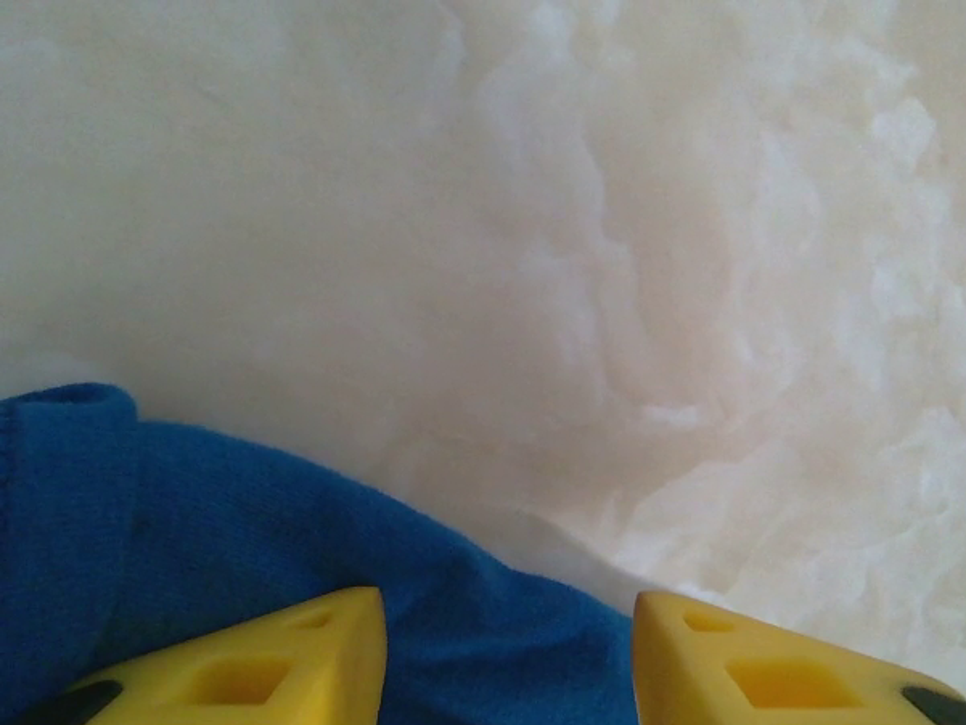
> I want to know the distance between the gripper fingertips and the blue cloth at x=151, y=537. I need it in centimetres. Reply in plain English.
The straight-line distance between the gripper tips and the blue cloth at x=151, y=537 is 5.0 centimetres.
